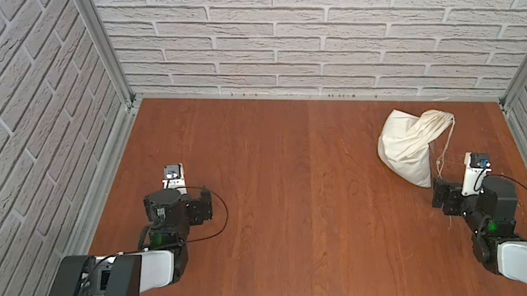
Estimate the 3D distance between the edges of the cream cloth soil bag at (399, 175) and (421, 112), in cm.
16.3
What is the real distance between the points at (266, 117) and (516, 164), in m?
0.71
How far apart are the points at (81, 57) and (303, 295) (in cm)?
79.8
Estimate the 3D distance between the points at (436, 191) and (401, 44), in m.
0.46
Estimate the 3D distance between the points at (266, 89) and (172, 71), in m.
0.28
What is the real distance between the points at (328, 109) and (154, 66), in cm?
53.2
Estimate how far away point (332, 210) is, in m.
0.99
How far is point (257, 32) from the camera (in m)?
1.08
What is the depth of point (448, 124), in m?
0.95
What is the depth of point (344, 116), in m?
1.19
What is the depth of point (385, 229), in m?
0.96
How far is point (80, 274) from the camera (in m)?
0.48
